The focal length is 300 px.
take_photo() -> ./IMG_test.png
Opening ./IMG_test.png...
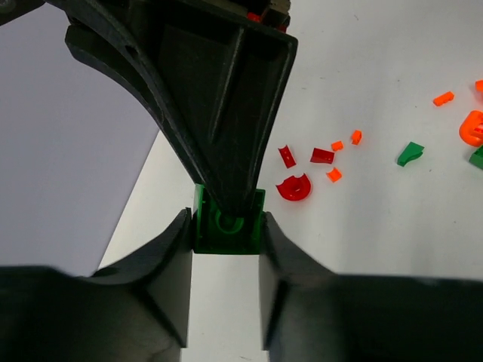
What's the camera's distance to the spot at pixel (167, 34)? The depth is 0.122 m.
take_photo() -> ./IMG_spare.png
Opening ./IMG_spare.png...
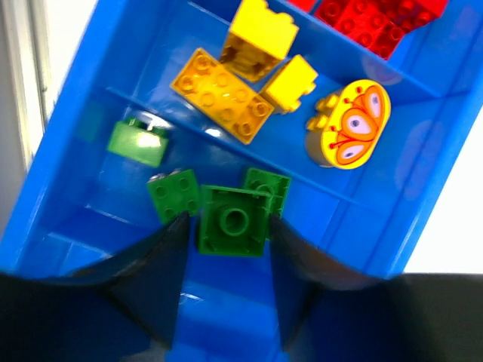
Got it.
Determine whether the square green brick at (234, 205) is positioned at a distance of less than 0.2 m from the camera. yes
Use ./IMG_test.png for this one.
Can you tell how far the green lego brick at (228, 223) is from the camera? The camera is 0.140 m from the green lego brick at (228, 223).
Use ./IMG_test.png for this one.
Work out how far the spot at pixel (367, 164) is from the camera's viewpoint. Its depth is about 0.423 m.
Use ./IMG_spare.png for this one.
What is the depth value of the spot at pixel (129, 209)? Roughly 0.213 m.
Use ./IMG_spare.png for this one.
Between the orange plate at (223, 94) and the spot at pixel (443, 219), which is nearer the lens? Should be the orange plate at (223, 94).
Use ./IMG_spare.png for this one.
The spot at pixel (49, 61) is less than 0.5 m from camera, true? yes
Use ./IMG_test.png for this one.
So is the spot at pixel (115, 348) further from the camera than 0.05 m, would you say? yes
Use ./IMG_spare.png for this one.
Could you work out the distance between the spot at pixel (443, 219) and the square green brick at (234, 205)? Best guess: 0.225 m.
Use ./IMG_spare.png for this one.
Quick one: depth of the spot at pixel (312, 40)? The spot at pixel (312, 40) sits about 0.184 m away.
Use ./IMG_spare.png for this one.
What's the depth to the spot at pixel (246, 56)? About 0.177 m from the camera.
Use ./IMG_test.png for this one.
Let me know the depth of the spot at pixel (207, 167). That's 0.126 m.
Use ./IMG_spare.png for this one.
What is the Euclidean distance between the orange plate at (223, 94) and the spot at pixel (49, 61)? Roughly 0.124 m.
